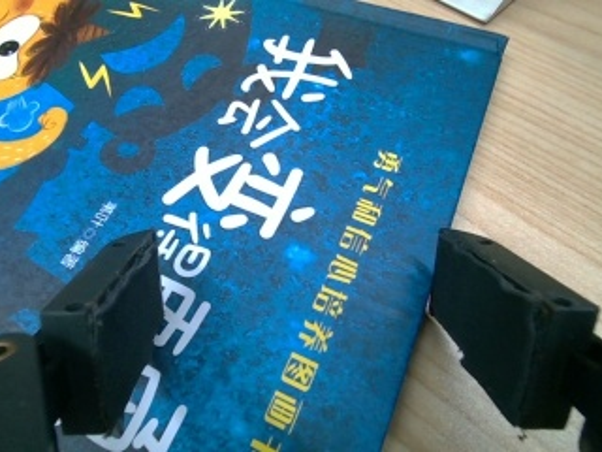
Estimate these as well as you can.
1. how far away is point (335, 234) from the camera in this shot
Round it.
approx. 0.10 m
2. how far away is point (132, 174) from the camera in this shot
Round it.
approx. 0.11 m
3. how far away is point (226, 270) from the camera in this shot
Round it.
approx. 0.10 m
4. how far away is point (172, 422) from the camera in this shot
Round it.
approx. 0.08 m
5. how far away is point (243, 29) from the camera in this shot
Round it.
approx. 0.15 m
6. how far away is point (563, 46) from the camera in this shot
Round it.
approx. 0.16 m
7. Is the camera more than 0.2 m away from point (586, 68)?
nope
